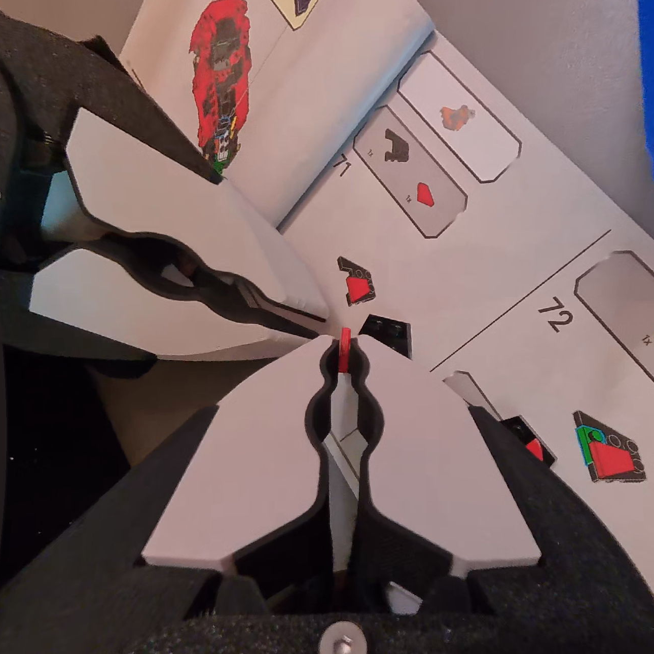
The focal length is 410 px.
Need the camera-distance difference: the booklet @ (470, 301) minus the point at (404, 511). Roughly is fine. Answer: roughly 0.07 m
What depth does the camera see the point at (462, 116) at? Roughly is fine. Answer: roughly 0.14 m
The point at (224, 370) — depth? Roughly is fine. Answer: roughly 0.21 m
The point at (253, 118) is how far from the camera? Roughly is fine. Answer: roughly 0.20 m
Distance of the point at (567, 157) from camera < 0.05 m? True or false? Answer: false
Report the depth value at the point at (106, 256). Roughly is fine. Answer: roughly 0.14 m
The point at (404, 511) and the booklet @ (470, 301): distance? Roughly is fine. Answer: roughly 0.09 m
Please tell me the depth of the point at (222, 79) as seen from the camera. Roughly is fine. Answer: roughly 0.22 m
